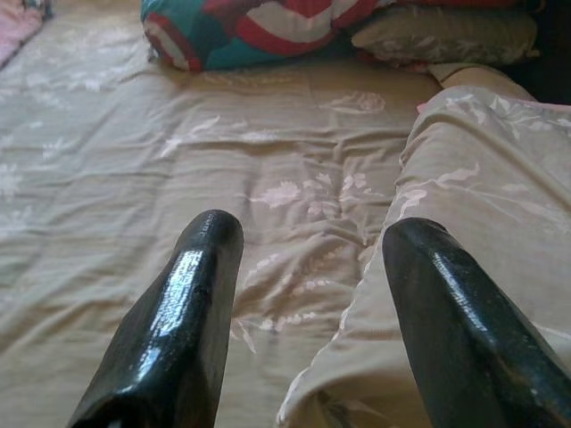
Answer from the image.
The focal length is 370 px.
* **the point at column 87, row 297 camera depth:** 40.1 centimeters
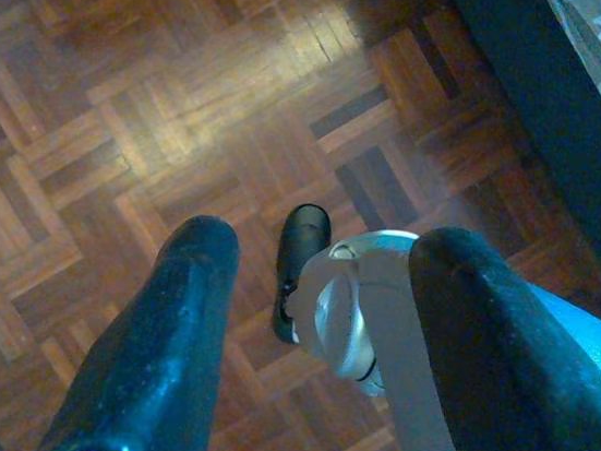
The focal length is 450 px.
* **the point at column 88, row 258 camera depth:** 64.5 centimeters
